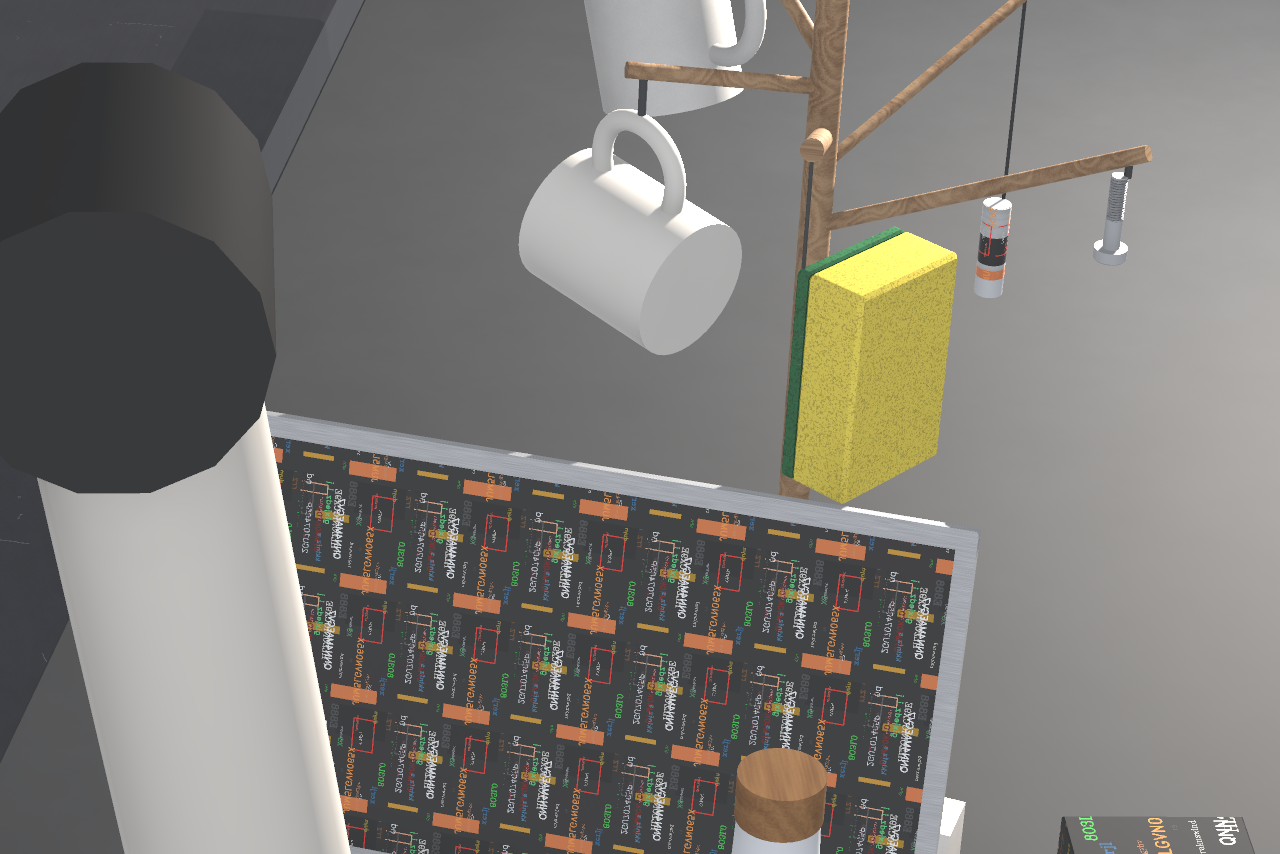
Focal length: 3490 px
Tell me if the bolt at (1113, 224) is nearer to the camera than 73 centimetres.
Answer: no
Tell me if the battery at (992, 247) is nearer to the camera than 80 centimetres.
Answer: no
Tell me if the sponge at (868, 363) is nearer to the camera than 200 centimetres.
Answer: yes
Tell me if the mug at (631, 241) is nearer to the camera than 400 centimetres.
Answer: yes
